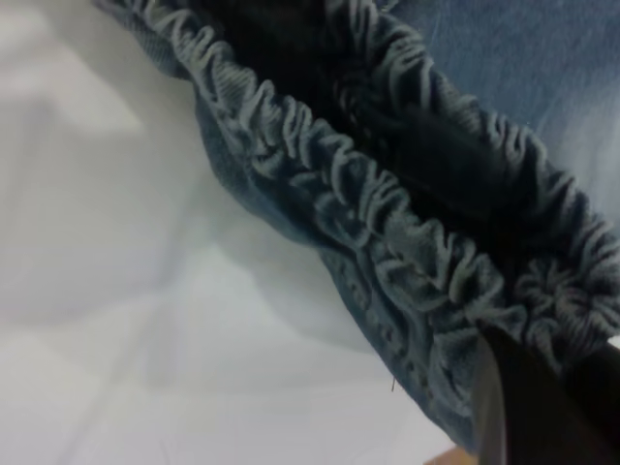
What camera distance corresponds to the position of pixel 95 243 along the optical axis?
198 mm

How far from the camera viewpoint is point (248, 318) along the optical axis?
0.244 meters

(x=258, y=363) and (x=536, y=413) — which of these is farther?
(x=258, y=363)

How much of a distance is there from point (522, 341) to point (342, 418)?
19.1cm

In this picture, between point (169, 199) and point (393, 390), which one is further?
point (393, 390)

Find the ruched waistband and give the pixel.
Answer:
(407,251)

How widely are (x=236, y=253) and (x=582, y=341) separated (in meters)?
0.139

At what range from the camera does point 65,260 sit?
195mm

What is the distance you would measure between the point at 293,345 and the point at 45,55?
0.150m

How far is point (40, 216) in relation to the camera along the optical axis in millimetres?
186

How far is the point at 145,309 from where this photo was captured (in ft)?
0.711

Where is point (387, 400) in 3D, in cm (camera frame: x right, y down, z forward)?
(3.7, 8.4, 31.1)

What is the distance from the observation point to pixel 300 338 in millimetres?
263

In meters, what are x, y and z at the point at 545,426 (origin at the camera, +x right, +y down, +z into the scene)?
(0.034, 0.028, 0.089)

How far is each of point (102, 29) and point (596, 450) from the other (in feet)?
0.552

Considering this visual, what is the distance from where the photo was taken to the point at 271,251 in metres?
0.239

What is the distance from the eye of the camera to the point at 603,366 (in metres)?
0.109

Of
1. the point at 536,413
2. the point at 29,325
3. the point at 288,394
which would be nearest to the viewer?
the point at 536,413
